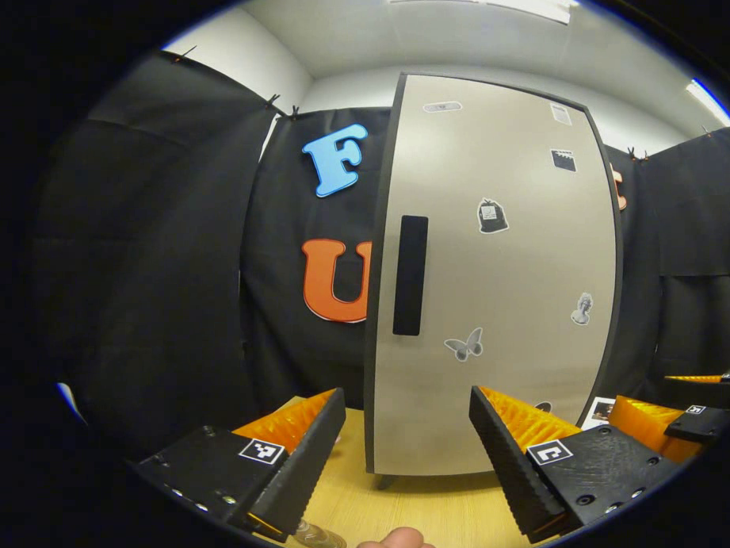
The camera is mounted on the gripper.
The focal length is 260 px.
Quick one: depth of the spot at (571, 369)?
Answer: 24.4cm
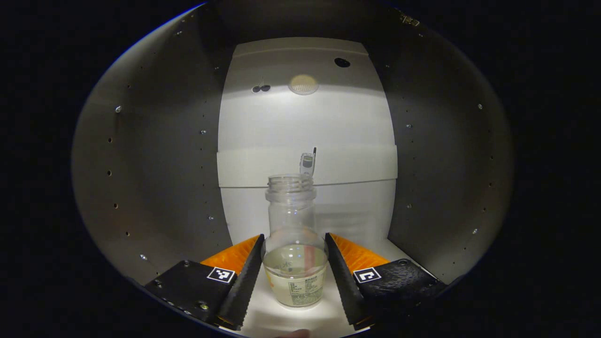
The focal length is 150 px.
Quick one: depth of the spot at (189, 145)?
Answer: 16.8cm
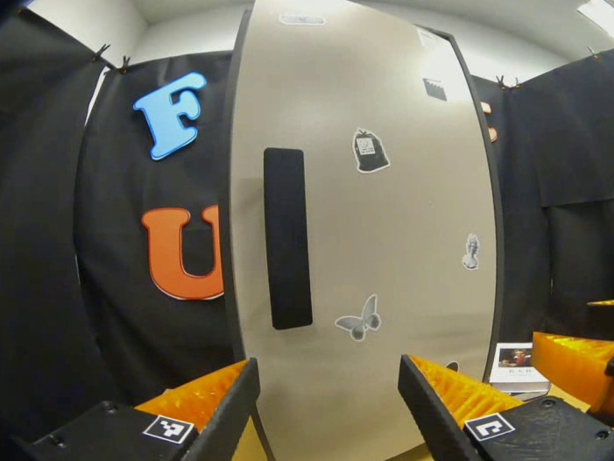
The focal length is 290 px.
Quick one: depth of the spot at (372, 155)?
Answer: 25.9cm
